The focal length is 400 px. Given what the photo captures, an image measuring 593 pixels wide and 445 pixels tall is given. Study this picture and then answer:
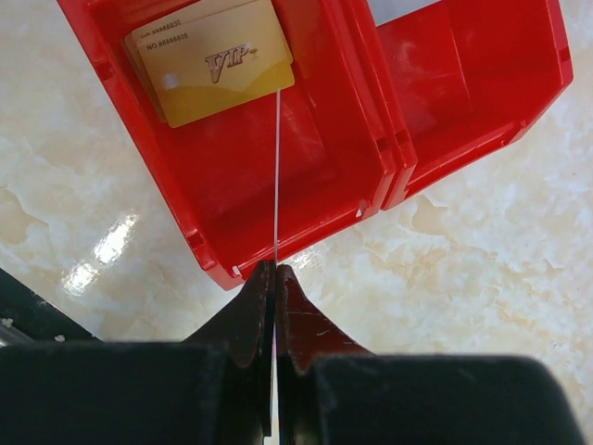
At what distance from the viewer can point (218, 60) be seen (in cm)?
24.0

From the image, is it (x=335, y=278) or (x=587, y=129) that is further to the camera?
(x=587, y=129)

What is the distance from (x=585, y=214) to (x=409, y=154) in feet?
0.842

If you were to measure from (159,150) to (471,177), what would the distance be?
252 mm

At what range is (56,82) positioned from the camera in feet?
0.765

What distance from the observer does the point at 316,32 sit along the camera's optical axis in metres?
0.215

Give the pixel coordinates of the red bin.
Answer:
(467, 83)

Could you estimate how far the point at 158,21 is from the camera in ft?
0.736

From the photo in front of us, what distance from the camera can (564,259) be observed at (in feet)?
1.259

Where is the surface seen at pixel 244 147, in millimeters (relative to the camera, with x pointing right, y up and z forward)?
(-36, 51, 273)

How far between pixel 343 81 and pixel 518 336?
318 millimetres

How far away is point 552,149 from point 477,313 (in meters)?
0.155

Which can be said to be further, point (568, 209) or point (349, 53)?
point (568, 209)

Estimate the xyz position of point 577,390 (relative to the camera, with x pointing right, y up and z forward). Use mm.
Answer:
(296, -177, 435)

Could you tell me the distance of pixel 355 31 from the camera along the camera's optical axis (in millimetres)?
198

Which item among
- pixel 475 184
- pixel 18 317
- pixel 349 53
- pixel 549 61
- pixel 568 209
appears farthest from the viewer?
pixel 568 209

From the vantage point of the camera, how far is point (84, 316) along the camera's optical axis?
0.273 metres

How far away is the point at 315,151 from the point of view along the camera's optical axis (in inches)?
11.31
